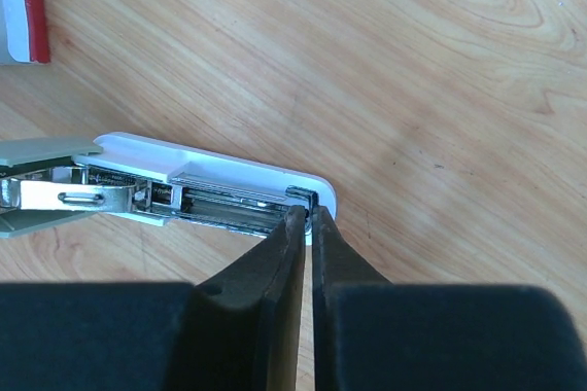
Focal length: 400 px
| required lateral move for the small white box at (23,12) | left |
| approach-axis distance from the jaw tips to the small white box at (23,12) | 6.8 cm |
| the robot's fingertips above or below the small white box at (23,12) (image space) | below |
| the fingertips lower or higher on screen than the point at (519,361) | higher |
